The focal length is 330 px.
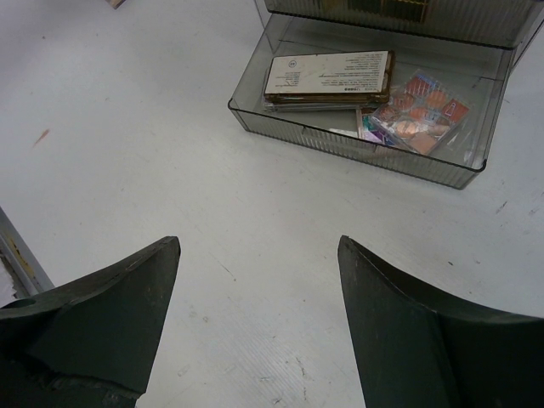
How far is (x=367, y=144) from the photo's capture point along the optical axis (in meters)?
0.298

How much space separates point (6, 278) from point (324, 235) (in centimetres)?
38.7

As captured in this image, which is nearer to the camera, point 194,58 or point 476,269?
point 476,269

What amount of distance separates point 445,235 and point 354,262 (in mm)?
217

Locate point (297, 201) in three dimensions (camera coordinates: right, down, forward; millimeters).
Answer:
(26, -8, 344)

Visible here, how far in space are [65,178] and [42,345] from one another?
1.430 ft

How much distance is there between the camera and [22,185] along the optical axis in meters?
0.444

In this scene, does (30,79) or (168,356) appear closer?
(168,356)

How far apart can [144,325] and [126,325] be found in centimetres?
1.4

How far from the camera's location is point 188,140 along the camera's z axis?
1.310 ft

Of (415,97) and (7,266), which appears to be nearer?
(415,97)

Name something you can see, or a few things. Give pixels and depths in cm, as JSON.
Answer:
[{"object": "brown palette", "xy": [328, 76], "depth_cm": 33.3}, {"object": "multicoloured palette", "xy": [416, 110], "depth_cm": 31.4}]

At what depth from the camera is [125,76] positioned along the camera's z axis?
1.500 feet

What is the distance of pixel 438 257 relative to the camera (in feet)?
0.971

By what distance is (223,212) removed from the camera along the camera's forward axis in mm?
360

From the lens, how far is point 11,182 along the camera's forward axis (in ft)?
1.477

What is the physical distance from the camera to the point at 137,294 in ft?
0.343

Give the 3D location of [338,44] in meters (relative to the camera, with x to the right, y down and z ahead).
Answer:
(0.077, -0.190, 0.383)
